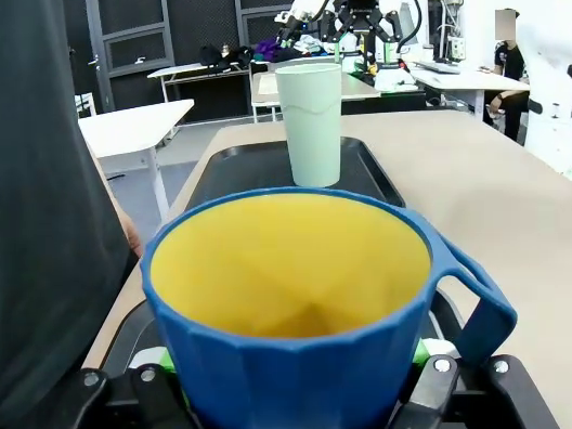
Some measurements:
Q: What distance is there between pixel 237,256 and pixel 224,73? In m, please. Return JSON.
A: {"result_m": 4.091}
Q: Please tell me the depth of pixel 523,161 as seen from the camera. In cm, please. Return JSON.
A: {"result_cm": 56.2}
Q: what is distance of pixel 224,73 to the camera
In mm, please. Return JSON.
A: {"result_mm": 3883}
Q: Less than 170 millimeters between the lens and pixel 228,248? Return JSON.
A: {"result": true}
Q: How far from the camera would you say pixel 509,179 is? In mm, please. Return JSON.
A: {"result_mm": 505}
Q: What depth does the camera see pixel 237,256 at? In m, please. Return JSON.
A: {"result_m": 0.123}
